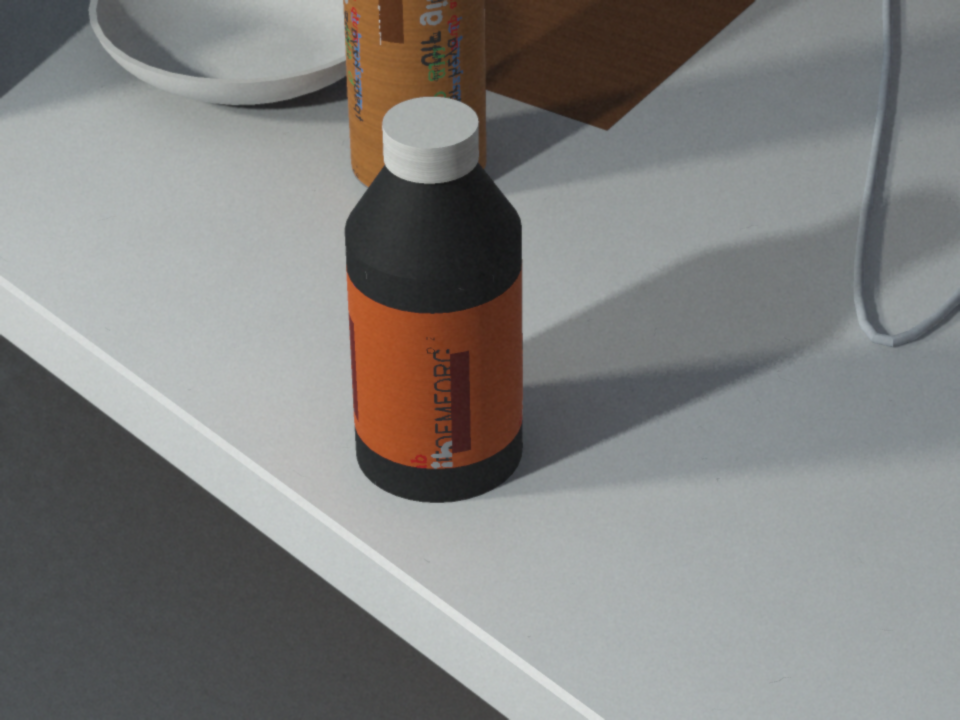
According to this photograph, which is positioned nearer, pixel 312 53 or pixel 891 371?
pixel 891 371

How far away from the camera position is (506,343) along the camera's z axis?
87.7 centimetres

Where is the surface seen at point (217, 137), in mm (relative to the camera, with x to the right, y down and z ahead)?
(-105, -89, 1084)

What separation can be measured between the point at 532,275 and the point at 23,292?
189 mm

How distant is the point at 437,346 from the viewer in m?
0.863

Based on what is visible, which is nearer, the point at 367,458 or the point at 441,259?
the point at 441,259

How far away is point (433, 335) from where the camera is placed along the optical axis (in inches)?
33.85

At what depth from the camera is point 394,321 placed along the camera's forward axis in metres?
0.860

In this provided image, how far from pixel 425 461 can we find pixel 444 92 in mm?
180

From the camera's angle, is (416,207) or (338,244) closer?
(416,207)

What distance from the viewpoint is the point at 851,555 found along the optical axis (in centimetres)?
87.9

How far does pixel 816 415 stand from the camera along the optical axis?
93.7 cm

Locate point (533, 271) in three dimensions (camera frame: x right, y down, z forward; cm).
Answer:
(2.0, -3.3, 100.8)

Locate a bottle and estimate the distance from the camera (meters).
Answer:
(435,312), 0.854 meters

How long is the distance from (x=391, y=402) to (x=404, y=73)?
0.565 ft

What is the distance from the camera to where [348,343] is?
0.973 metres

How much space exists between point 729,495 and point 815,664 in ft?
0.276

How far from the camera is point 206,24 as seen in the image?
1.146 metres
